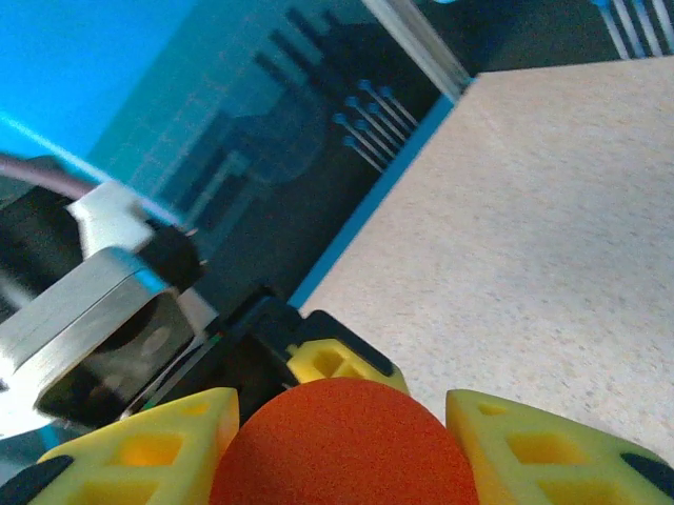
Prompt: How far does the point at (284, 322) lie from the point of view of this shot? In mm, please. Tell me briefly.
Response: Somewhere near 166 millimetres.

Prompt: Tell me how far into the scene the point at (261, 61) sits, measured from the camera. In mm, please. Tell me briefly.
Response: Somewhere near 651 millimetres.

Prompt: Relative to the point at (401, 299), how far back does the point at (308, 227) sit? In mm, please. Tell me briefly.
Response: 220 millimetres, approximately.

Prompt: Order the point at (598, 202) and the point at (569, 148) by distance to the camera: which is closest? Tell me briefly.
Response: Going with the point at (598, 202).

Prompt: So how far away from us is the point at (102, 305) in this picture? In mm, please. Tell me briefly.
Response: 103 millimetres, roughly.

